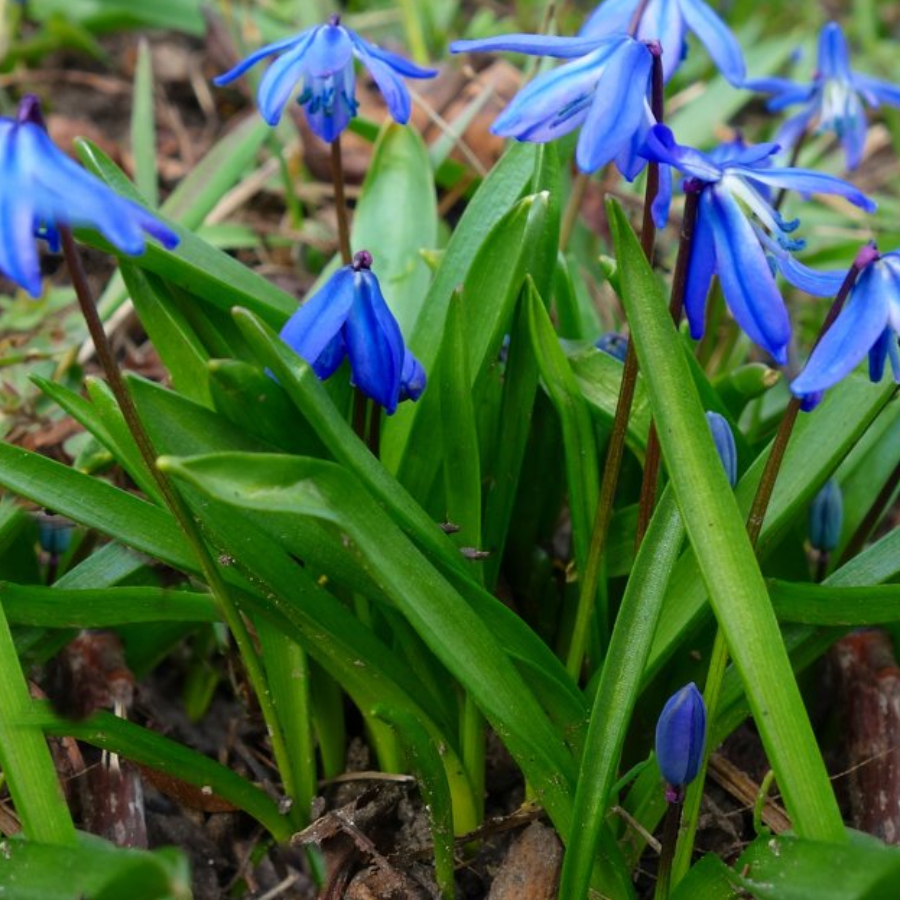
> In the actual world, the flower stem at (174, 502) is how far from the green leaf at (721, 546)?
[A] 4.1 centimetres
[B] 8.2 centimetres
B
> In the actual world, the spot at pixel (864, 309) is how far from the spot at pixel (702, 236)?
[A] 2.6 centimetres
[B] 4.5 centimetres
A
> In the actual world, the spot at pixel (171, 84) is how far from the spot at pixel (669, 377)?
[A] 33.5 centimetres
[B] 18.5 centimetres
A
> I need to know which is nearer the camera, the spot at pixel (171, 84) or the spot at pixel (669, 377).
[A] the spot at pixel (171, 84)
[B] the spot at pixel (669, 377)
B
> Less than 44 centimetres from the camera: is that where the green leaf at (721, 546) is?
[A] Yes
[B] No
A
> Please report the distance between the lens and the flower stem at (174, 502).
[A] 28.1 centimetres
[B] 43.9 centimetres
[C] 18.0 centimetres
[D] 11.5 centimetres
A
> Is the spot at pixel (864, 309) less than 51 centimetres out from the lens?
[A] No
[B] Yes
B
